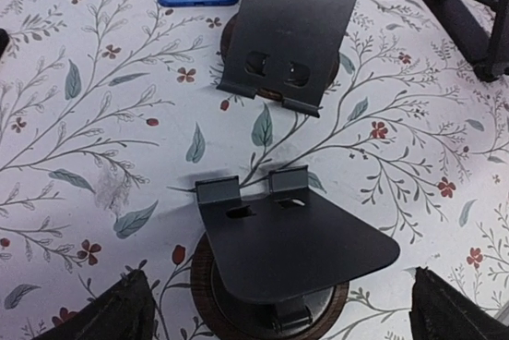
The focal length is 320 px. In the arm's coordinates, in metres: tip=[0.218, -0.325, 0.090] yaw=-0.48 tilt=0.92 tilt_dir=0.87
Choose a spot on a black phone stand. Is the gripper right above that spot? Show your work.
Black phone stand: at (287, 247)
Where the gripper would land: (282, 291)
Offset right in the image ≈ 0.007 m
Offset up in the image ≈ 0.017 m
Image right, in the arm's axes = (cos(yaw), sin(yaw)) = (cos(-0.48), sin(-0.48)) = (0.887, -0.462)
Image up, in the arm's axes = (-sin(yaw), cos(yaw)) = (0.462, 0.887)
Move = offset right × image right + offset up × image up = 0.007 × (0.887, -0.462) + 0.017 × (0.462, 0.887) = (0.014, 0.012) m
Goal = tip + move = (0.218, -0.325) + (0.014, 0.012) = (0.232, -0.313) m
Length of the move = √(0.014² + 0.012²) = 0.018 m
Lined up (within 0.02 m)? 0.018 < 0.02, so yes
